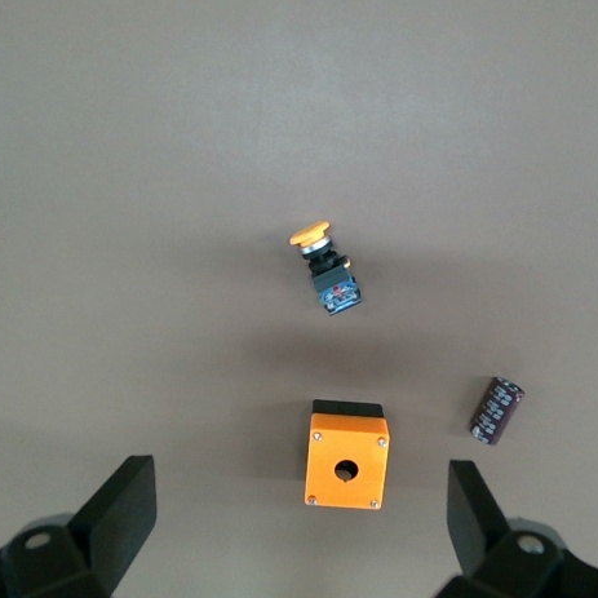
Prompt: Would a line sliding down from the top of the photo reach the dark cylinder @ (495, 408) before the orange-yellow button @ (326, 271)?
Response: No

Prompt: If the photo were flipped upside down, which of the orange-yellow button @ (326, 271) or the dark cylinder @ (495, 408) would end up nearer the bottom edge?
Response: The orange-yellow button

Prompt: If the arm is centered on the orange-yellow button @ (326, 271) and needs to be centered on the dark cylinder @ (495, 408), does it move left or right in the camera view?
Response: Right

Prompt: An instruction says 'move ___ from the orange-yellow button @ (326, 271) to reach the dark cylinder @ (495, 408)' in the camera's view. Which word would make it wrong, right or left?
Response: Left

